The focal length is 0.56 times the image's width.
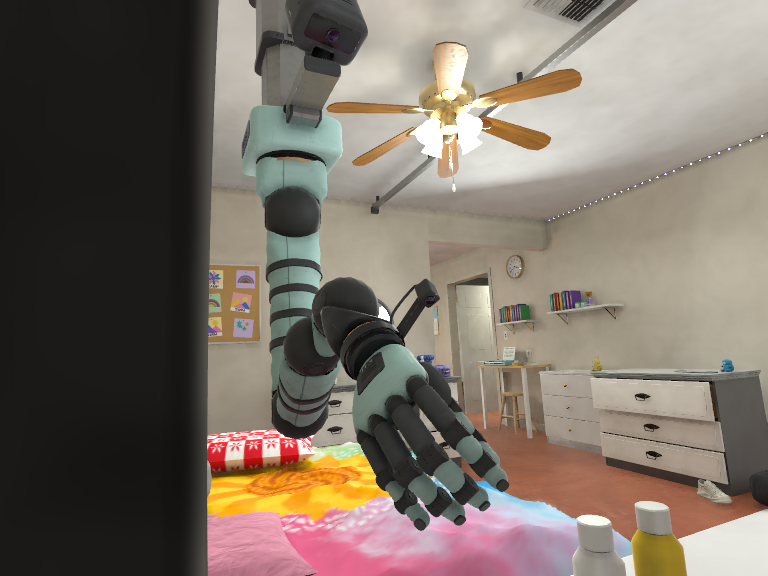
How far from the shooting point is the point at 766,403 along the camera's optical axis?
3.200 meters

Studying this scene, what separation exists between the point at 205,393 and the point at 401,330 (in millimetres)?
432

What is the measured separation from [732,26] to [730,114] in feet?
3.452

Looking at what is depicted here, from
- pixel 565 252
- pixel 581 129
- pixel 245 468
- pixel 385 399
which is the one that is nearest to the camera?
pixel 385 399

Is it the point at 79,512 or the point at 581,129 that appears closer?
the point at 79,512

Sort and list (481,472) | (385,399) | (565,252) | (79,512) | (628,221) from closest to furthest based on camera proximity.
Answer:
(79,512)
(481,472)
(385,399)
(628,221)
(565,252)

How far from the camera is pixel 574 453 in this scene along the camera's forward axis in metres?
4.046

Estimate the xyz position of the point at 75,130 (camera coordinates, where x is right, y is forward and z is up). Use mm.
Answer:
(-14, 20, 7)

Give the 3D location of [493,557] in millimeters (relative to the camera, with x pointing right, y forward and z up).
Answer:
(235, 951, -579)

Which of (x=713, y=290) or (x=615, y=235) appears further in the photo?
(x=615, y=235)

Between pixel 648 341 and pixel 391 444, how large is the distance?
4425mm

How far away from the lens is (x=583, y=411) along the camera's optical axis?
413.4cm

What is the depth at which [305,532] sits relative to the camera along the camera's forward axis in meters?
1.108

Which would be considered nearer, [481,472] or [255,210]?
[481,472]

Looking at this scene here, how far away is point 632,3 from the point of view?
180.5cm

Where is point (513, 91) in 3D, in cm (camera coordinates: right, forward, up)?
(58.9, 201.2, 89.3)

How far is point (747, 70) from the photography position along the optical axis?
2.465m

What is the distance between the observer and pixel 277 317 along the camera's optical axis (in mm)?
779

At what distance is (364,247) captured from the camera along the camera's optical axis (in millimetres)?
4191

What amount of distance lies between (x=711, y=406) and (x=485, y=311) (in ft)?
14.787

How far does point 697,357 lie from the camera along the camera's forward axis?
3.634 m

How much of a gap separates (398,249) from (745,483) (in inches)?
121.88

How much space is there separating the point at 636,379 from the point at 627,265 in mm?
1185
